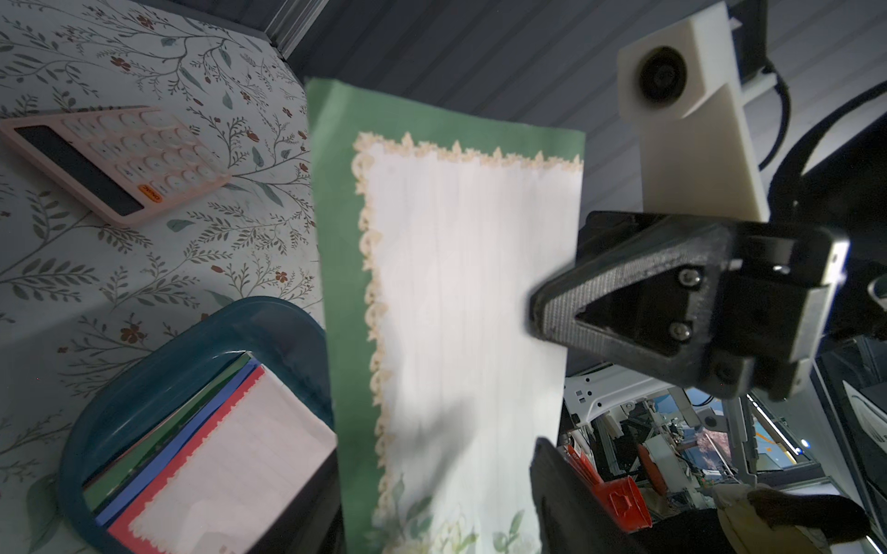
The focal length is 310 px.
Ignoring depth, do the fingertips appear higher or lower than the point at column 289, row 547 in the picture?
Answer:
higher
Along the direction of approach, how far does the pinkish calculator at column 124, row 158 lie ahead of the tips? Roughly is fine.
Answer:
21 centimetres
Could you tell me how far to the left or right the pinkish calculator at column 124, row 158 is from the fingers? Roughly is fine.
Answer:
26 centimetres to the left
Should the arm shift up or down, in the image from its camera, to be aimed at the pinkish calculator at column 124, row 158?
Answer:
up
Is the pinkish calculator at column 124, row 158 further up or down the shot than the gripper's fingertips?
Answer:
up
